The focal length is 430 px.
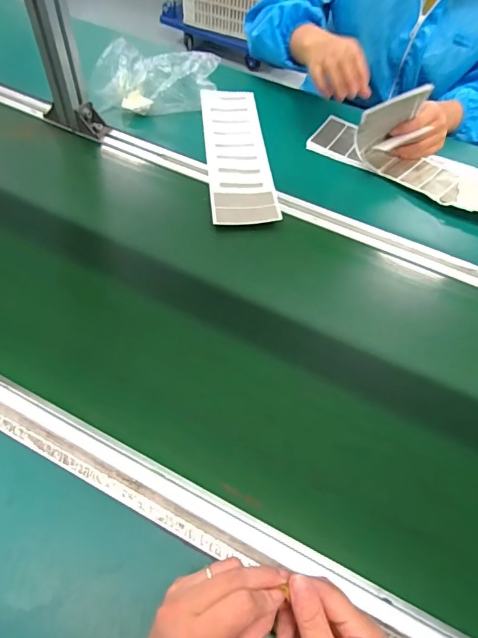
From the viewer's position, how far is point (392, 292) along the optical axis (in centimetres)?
62.4

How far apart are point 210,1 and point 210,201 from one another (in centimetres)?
237.5

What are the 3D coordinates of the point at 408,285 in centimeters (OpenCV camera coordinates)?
(24.4, -4.8, 61.9)

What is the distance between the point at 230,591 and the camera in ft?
0.945

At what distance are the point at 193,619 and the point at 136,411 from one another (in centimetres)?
24.1

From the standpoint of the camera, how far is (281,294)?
616 millimetres

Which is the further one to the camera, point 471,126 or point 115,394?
point 471,126

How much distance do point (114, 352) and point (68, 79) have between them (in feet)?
1.519

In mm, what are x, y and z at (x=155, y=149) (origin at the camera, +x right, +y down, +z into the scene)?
(-145, -295, 747)

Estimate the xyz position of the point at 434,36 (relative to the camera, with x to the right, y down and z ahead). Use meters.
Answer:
(0.370, -0.534, 0.813)

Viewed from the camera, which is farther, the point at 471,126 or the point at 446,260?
the point at 471,126

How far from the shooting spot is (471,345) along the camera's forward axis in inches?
24.95

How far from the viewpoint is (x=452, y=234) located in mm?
668

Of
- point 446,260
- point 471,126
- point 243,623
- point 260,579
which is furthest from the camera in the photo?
point 471,126

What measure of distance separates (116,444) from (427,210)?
1.880 ft

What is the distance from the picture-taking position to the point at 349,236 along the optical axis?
2.114 ft

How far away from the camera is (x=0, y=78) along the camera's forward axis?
127.1 cm

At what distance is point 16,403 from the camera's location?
464 millimetres

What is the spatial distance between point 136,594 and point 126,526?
0.182 feet

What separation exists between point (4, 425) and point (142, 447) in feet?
0.473

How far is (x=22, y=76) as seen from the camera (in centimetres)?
131.0

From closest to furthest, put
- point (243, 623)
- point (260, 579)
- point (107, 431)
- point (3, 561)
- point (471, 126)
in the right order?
point (243, 623)
point (260, 579)
point (3, 561)
point (107, 431)
point (471, 126)

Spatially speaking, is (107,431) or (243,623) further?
(107,431)
